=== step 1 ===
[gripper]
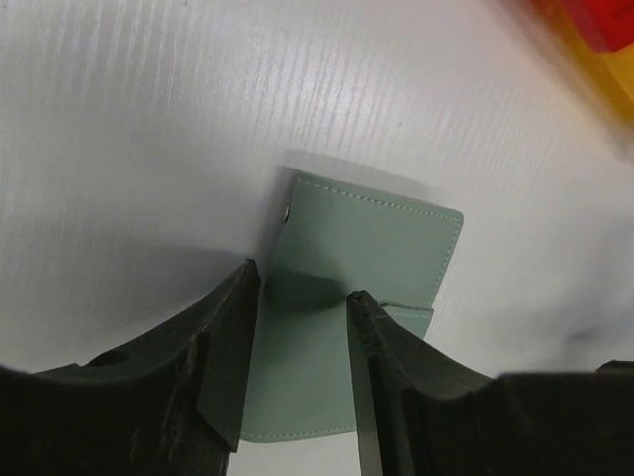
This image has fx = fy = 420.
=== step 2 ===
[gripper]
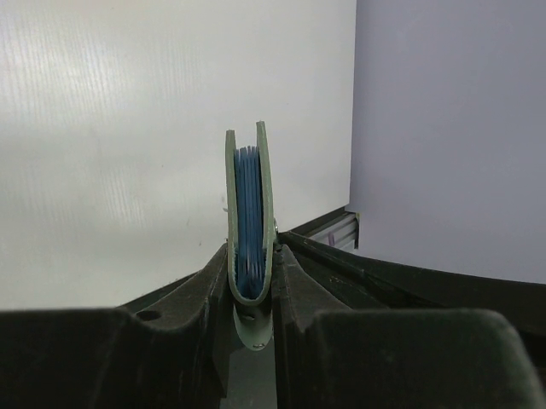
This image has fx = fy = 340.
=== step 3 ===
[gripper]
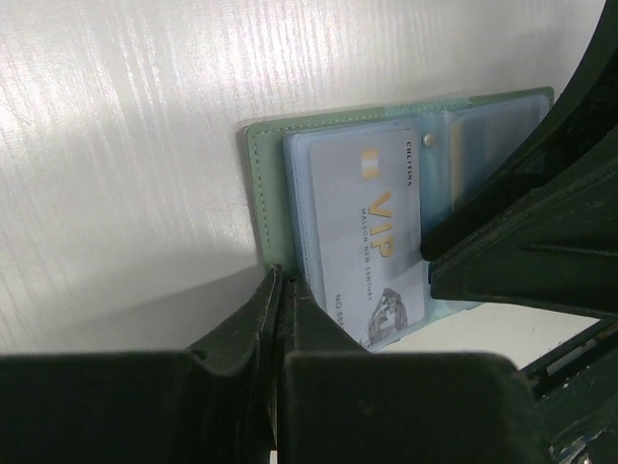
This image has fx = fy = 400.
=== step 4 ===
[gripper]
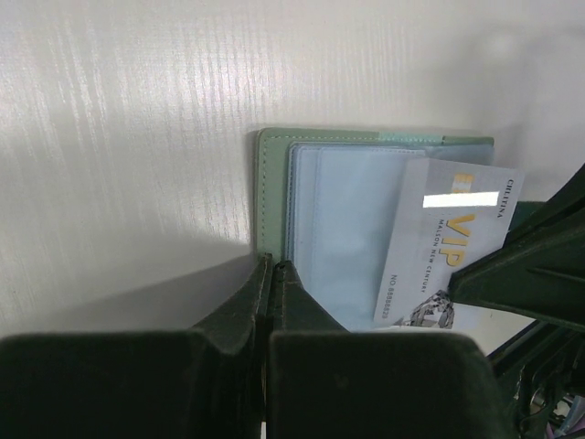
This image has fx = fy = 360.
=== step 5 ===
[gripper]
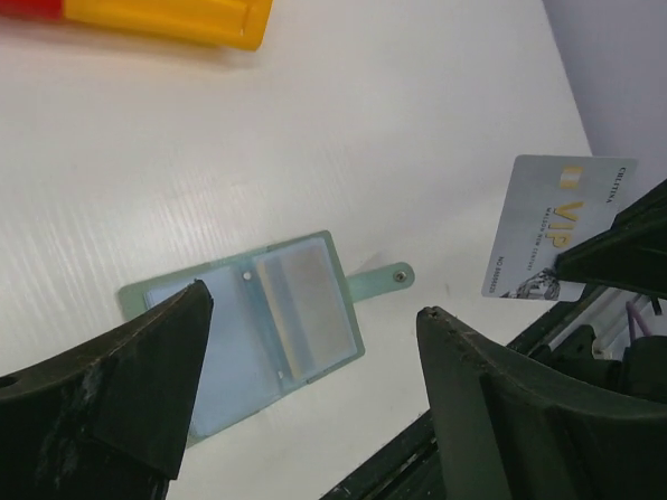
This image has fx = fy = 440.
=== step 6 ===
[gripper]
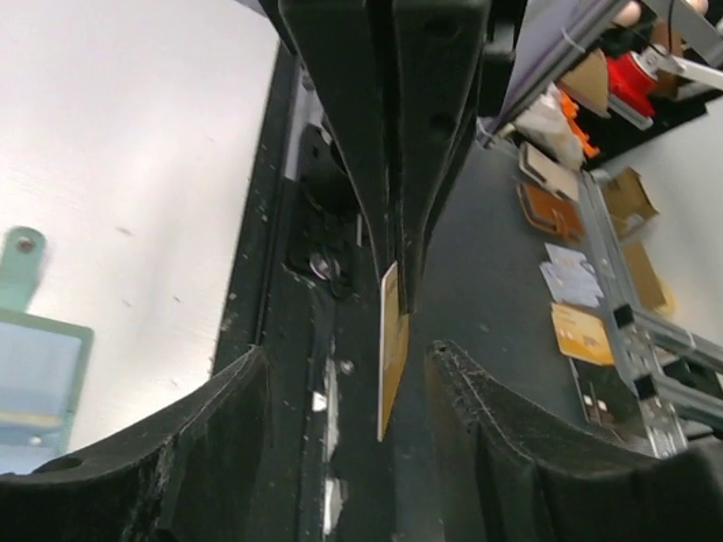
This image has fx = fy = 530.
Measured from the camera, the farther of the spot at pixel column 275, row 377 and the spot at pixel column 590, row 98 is the spot at pixel column 590, row 98.
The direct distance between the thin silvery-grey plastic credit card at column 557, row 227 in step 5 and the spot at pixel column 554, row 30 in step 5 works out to 58 centimeters.
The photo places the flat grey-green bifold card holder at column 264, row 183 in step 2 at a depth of 12 centimeters.
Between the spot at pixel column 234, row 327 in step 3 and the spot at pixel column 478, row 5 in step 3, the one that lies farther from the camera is the spot at pixel column 478, row 5 in step 3.
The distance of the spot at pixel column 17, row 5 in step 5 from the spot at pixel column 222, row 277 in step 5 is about 18 centimeters.
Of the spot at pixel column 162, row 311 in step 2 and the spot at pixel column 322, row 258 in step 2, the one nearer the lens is the spot at pixel column 162, row 311 in step 2.
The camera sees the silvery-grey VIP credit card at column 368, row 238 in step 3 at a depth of 16 centimeters.
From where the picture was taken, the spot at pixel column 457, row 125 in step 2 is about 63 centimeters away.
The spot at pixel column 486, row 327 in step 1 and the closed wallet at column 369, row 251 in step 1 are 12 centimeters apart.
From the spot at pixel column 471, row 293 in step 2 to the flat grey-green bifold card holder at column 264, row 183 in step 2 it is 9 centimeters.
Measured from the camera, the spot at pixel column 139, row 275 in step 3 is 13 centimeters away.
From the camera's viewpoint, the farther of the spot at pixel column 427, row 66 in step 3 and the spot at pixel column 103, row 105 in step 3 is the spot at pixel column 427, row 66 in step 3.
